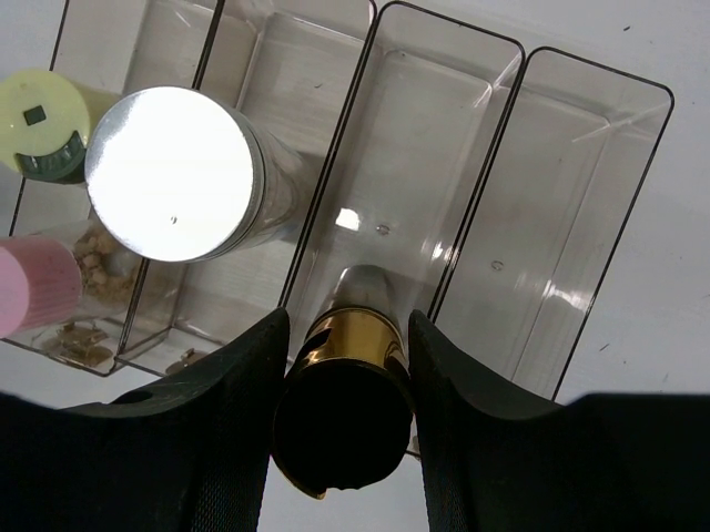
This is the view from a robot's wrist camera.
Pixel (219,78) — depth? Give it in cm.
28.4 cm
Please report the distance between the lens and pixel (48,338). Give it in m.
0.254 m
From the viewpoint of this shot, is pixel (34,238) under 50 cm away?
Yes
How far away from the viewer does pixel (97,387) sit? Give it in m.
0.311 m
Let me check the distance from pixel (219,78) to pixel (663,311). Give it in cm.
33.3 cm
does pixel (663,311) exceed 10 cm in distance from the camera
Yes
